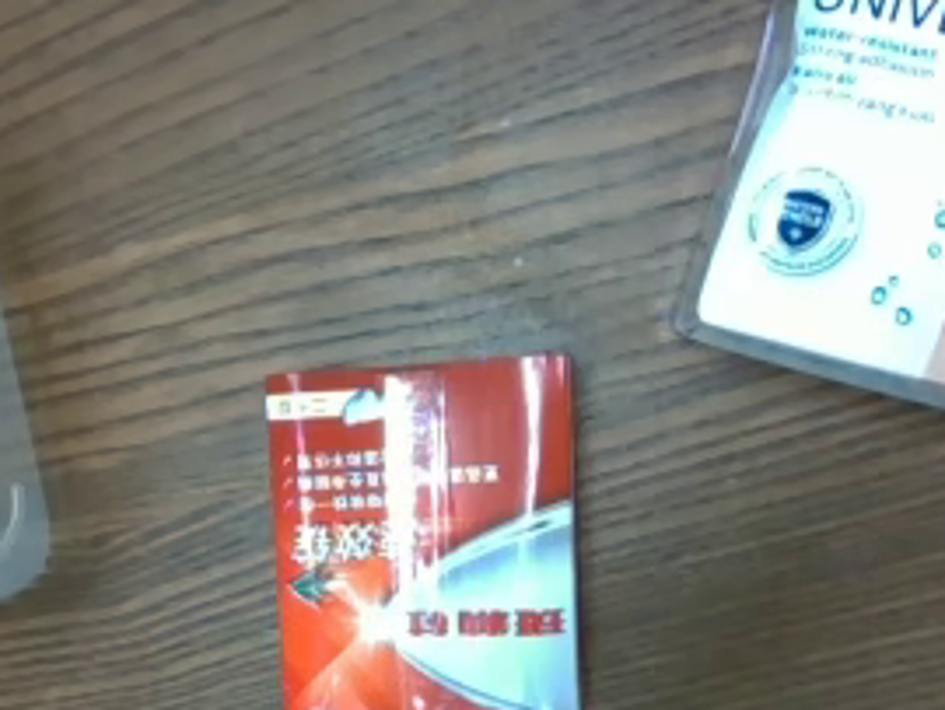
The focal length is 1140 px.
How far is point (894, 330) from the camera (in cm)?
22.8
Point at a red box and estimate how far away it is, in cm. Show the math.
Position in the image: (425, 449)
Edge pixels: (279, 561), (573, 544)
Size in pixels = √((573 − 279)² + (561 − 544)²) = 294 px
True size ≈ 6.7 cm
Depth = focal length × true size ÷ size in pixels = 1140 × 6.7 ÷ 294 = 26.0 cm
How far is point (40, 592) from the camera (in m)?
0.318
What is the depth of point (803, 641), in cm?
27.2
